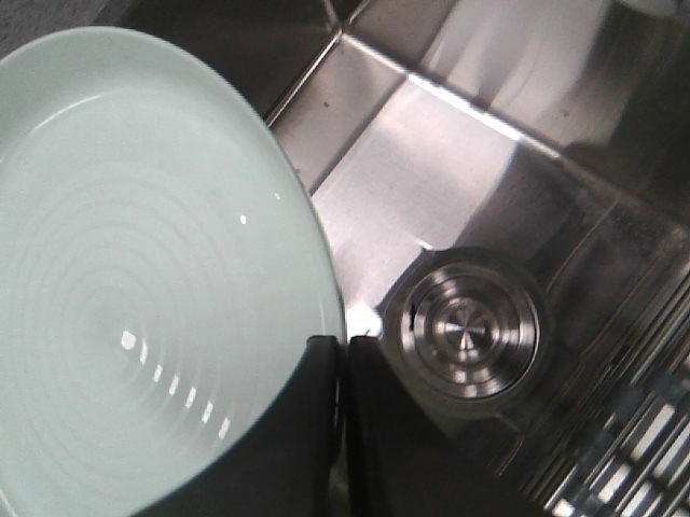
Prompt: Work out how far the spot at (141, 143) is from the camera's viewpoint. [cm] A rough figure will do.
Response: Close to 18 cm.

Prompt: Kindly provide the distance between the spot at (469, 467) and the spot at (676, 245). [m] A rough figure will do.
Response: ~0.43 m

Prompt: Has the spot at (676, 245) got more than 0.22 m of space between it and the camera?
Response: Yes

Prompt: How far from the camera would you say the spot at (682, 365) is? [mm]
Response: That's 281 mm.

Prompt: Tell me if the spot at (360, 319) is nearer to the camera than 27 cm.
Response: No

